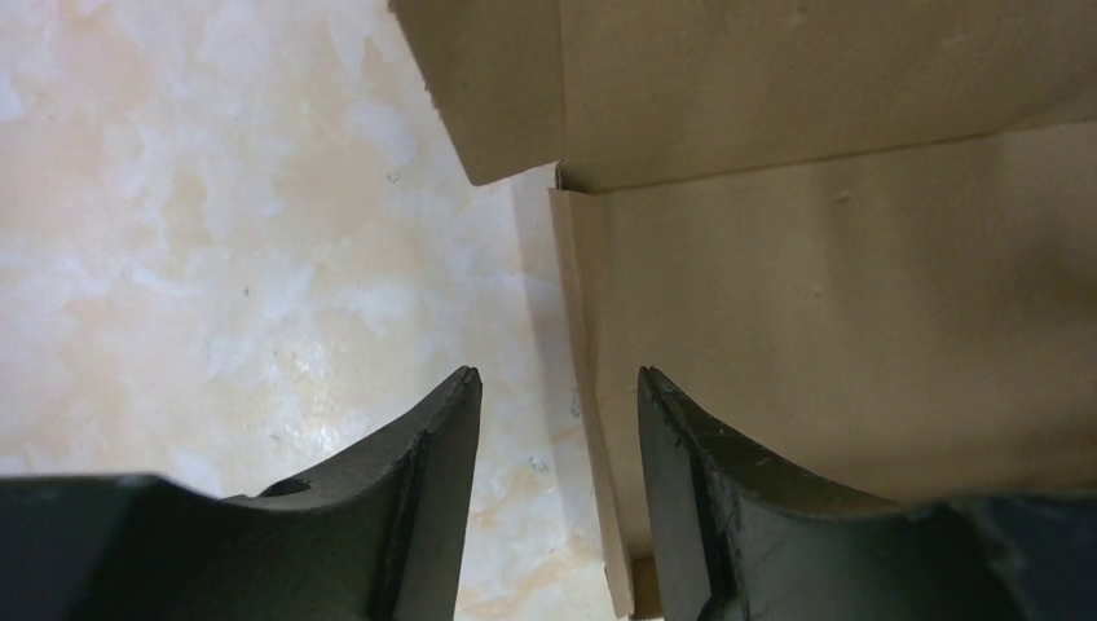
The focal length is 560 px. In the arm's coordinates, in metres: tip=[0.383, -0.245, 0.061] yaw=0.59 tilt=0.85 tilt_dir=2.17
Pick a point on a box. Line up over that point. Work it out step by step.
Box: at (824, 197)
Where the gripper would land: (559, 364)
Error right in the image: about 0.088 m
Error up in the image: about 0.056 m
Image right, in the arm's axes = (cos(yaw), sin(yaw)) = (cos(0.59), sin(0.59)) = (0.831, 0.556)
Image up, in the arm's axes = (-sin(yaw), cos(yaw)) = (-0.556, 0.831)
Move = error right * image right + error up * image up = 0.088 * (0.831, 0.556) + 0.056 * (-0.556, 0.831) = (0.042, 0.095) m
Goal = tip + move = (0.383, -0.245) + (0.042, 0.095) = (0.425, -0.150) m
Length of the move = sqrt(0.042^2 + 0.095^2) = 0.104 m
Lined up already (within 0.02 m)? 0.104 >= 0.02, so no
